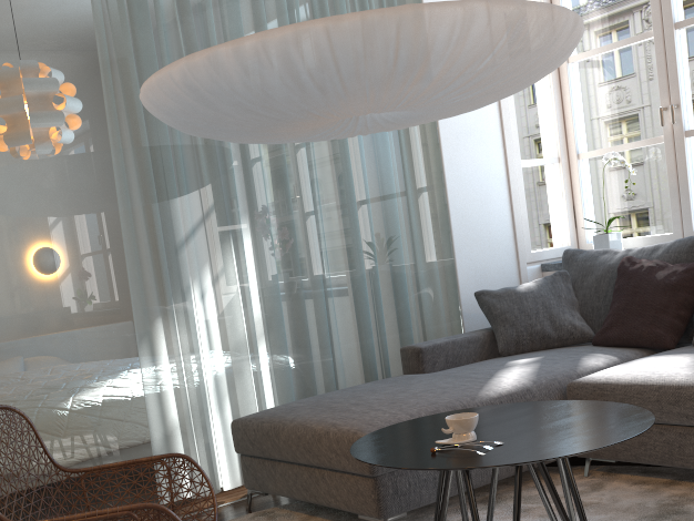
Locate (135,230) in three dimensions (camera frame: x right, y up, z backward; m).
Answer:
(-0.88, 0.13, -4.11)

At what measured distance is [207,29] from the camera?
4.39 metres

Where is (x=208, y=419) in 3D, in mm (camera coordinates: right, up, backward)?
(-605, -695, -4237)

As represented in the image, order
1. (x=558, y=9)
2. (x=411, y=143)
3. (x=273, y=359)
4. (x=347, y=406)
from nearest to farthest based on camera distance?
(x=558, y=9)
(x=347, y=406)
(x=273, y=359)
(x=411, y=143)

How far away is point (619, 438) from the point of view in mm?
2451

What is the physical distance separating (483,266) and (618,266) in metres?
0.80

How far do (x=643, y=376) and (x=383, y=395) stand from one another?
1.00 metres

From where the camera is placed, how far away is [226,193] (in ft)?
14.4

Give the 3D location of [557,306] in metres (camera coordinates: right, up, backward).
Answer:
(1.00, -0.22, -4.73)

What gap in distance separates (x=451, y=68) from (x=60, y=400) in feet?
6.76

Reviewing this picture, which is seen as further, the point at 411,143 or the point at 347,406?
the point at 411,143

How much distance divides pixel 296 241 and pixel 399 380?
82 cm

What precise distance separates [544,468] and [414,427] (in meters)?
0.50

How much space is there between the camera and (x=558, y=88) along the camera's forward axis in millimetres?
5688

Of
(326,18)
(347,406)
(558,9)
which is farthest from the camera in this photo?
(347,406)

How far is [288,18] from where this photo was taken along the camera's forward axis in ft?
15.3

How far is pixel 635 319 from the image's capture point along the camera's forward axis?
434 centimetres

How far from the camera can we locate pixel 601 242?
208 inches

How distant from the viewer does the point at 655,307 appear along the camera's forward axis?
4.29m

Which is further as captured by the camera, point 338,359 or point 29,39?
point 338,359

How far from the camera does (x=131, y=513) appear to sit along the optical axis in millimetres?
2527

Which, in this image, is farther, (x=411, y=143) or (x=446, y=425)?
(x=411, y=143)

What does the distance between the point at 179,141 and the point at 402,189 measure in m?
1.24
